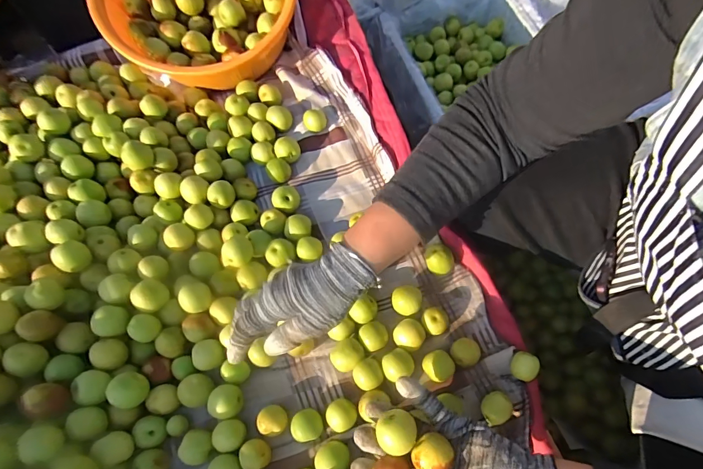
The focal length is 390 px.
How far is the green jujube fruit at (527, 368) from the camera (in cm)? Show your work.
Edges: (525, 351), (525, 382)
Actual size ≈ 3.4 cm
Size in pixels = 382 - 351 = 31 px
Distance = focal length × actual size / size in pixels = 390 × 3.4 / 31 = 42.8 cm
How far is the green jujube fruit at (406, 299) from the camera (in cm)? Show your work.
Edges: (407, 284), (407, 317)
Actual size ≈ 3.7 cm
Size in pixels = 317 - 284 = 33 px
Distance = focal length × actual size / size in pixels = 390 × 3.7 / 33 = 43.7 cm
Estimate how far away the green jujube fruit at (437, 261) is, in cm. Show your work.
Edges: (439, 243), (439, 276)
Actual size ≈ 3.9 cm
Size in pixels = 276 - 243 = 33 px
Distance = focal length × actual size / size in pixels = 390 × 3.9 / 33 = 46.1 cm
